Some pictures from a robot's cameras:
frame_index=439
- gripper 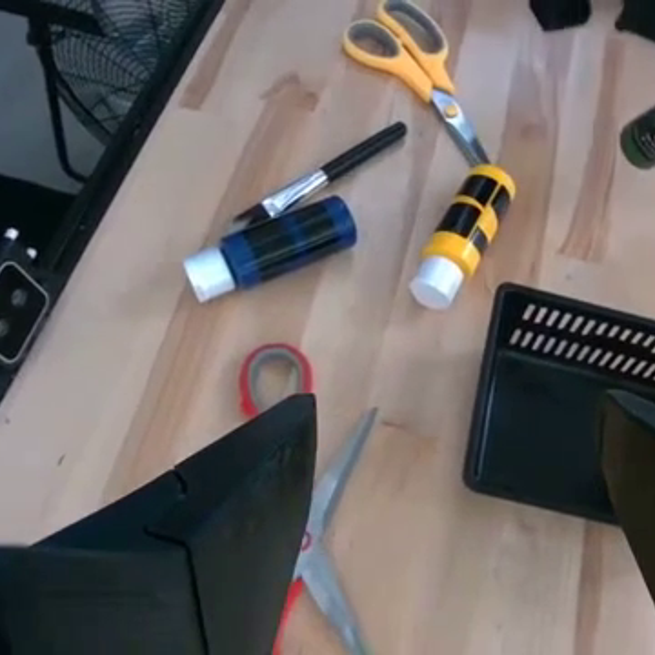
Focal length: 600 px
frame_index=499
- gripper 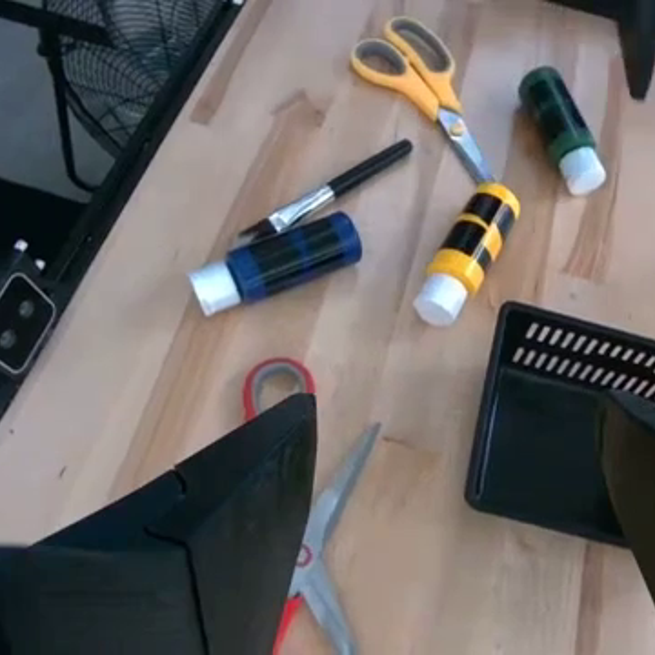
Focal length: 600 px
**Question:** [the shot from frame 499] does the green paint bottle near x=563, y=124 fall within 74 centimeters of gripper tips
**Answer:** Yep.

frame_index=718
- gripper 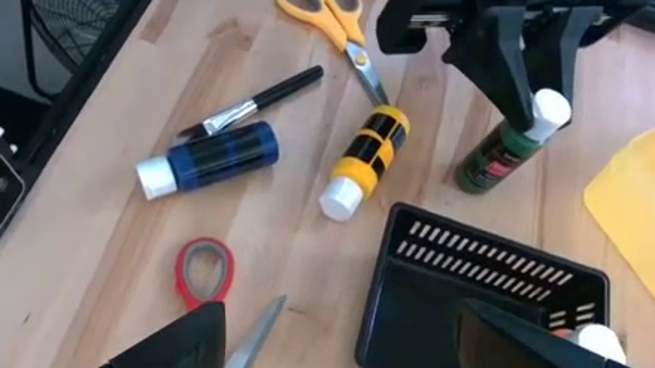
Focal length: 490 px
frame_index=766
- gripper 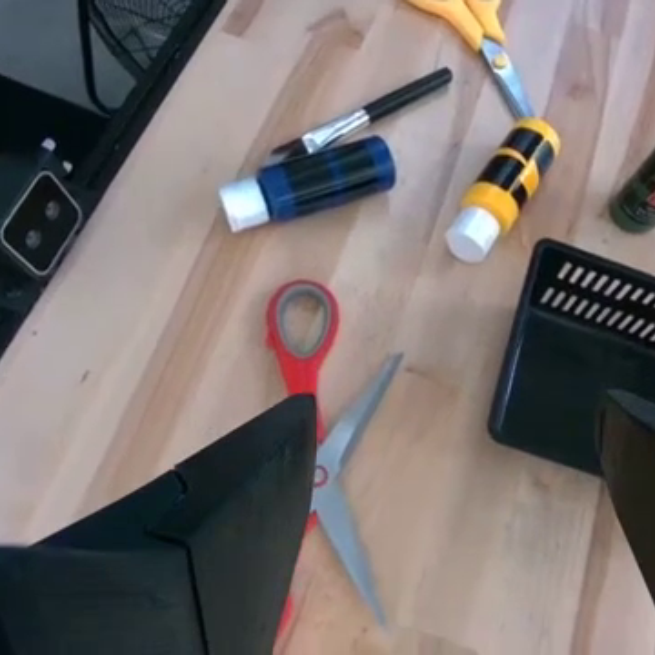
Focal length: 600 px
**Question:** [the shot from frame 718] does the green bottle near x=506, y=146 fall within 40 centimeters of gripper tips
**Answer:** Yep.

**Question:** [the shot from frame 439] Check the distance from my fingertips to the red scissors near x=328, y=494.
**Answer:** 21.7 centimeters.

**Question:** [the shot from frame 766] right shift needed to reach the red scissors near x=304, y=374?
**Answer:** Nope.

